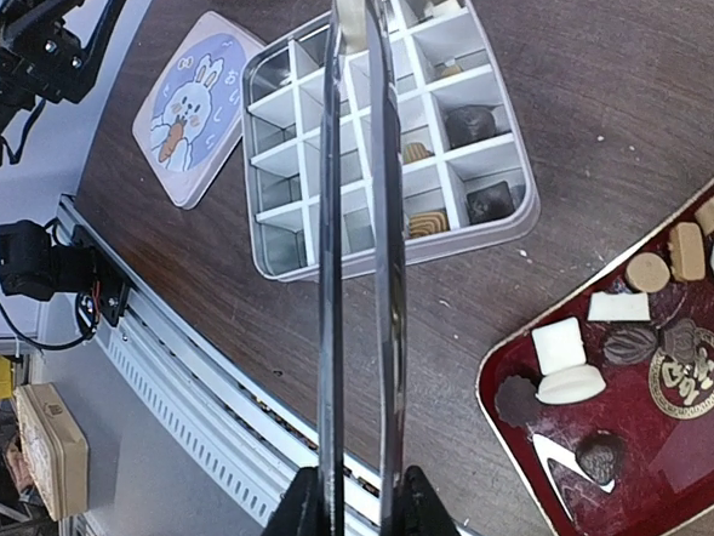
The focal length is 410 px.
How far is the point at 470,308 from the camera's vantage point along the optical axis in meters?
0.257

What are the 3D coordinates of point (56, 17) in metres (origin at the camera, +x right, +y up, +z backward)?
(-0.161, 0.133, -0.150)

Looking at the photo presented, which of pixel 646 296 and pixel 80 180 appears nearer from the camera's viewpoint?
pixel 646 296

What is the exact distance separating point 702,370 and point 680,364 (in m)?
0.016

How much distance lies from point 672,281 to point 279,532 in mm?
236

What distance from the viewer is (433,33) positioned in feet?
0.761

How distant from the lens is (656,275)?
0.612ft

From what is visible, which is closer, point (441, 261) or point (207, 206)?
point (441, 261)

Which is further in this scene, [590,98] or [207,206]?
[207,206]

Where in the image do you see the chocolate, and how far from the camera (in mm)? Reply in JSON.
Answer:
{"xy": [566, 363], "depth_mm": 208}

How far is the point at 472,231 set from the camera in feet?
0.671

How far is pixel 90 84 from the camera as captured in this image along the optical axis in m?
0.194

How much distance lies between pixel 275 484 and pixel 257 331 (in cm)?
13.7

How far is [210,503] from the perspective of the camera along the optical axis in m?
0.361

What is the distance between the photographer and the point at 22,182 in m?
0.512

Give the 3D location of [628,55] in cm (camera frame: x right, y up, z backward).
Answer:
(18.2, 14.1, -20.8)

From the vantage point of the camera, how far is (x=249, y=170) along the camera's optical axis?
0.281m

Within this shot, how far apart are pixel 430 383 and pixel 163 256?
1.025 ft
